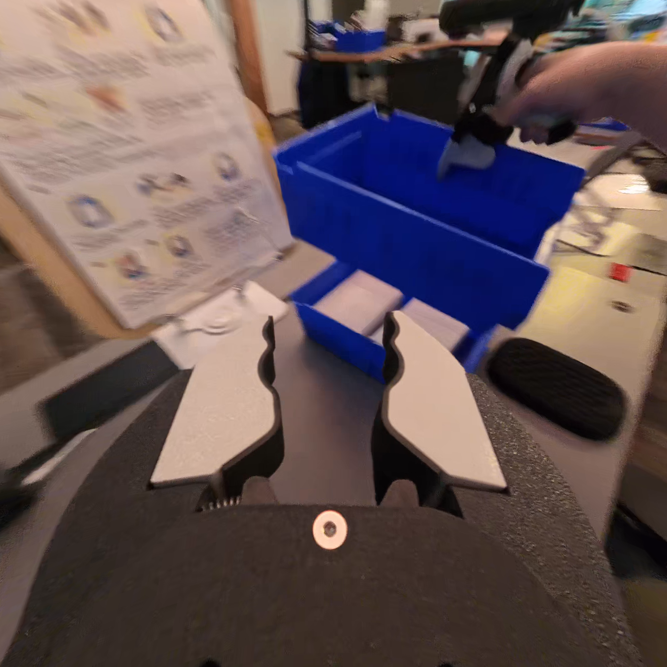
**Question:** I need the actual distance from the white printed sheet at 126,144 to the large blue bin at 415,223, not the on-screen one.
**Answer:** 13.3 inches.

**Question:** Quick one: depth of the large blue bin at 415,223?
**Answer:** 9.7 inches.

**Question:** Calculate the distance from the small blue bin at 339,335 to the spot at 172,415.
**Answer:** 14.4 inches.

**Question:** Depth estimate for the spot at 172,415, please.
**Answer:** 2.9 inches.

